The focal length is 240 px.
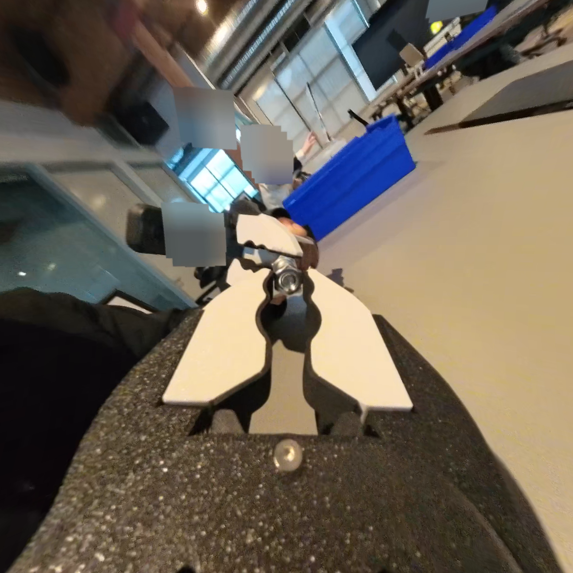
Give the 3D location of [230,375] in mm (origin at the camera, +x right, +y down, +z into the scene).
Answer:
(-16, 25, 68)

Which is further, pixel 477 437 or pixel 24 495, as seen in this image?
pixel 24 495

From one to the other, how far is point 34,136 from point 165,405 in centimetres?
344.2

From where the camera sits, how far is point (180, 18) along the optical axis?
3187mm

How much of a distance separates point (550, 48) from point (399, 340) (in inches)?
182.74

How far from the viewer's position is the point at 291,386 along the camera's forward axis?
24.0 cm

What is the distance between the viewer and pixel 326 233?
518mm

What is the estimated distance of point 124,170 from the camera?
9.800 ft

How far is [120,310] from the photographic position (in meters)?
0.455

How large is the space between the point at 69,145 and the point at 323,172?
3219 millimetres

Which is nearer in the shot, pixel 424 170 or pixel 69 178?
pixel 424 170

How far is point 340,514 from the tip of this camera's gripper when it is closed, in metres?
0.114

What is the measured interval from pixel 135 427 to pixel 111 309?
0.489 meters

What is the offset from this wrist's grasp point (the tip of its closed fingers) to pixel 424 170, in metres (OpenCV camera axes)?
(0.237, -0.189, 0.271)

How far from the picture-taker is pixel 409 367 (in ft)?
0.233

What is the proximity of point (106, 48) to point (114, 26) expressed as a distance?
210mm

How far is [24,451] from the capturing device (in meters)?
0.265

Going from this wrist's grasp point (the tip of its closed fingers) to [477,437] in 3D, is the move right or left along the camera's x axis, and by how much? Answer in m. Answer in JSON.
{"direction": "right", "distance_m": 0.045}

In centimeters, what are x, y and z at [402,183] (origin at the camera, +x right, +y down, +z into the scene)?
(21.2, -18.7, 43.8)

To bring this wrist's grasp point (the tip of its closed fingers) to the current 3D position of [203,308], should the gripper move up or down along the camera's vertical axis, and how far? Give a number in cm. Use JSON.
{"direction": "down", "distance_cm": 1.9}

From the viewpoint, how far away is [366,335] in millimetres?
82

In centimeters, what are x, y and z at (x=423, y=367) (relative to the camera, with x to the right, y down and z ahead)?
(4.1, 2.4, 7.2)

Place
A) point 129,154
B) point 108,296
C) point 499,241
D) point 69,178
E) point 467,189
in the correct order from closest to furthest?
point 499,241 → point 467,189 → point 108,296 → point 69,178 → point 129,154

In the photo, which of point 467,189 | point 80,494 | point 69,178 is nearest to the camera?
point 80,494

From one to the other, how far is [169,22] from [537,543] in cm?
492.5

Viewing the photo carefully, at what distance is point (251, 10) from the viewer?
11.150 feet

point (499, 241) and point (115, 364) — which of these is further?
point (115, 364)
